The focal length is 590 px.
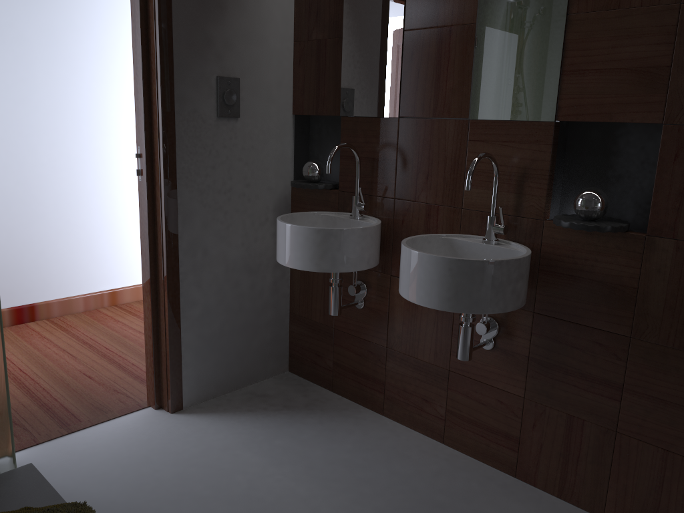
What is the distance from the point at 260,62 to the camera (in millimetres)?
2553

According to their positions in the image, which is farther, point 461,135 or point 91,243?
point 91,243

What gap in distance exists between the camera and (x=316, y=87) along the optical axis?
2.60 metres

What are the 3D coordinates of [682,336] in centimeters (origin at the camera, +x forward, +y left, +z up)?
(171, -98, -23)

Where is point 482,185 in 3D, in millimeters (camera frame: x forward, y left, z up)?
(2091, -496, 251)

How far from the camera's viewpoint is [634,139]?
1.83 m

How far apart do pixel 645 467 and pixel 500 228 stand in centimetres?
86

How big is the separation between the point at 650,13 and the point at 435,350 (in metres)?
1.35

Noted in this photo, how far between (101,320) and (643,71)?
318 cm

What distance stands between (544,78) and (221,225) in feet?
4.64

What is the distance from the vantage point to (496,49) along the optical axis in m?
1.98

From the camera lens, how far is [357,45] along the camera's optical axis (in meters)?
2.40

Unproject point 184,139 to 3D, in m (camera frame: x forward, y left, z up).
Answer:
(2.36, 0.63, 0.46)

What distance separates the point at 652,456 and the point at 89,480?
186 cm

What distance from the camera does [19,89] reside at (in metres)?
3.32

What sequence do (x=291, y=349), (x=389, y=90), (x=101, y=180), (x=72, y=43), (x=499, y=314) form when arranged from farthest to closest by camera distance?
(x=101, y=180) → (x=72, y=43) → (x=291, y=349) → (x=389, y=90) → (x=499, y=314)

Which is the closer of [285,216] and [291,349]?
[285,216]

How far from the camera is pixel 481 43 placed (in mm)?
2014

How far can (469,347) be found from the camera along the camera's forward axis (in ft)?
6.64

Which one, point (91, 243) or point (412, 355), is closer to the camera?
point (412, 355)

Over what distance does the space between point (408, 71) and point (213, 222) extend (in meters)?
1.01

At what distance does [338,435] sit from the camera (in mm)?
2419

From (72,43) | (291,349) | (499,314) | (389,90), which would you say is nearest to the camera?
(499,314)
